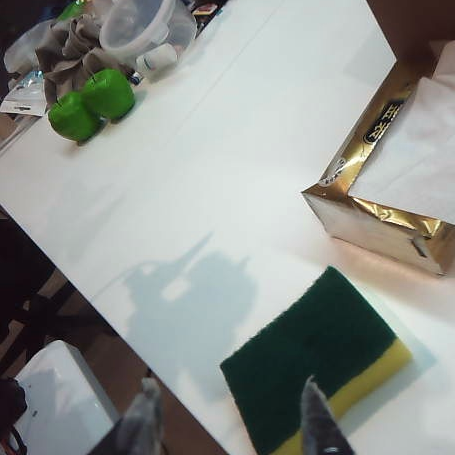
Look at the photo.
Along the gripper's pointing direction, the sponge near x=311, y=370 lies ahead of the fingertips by 0.116 meters.
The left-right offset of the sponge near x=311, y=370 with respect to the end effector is 0.027 meters to the right.
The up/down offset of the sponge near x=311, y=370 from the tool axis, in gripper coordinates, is 0.134 meters down.
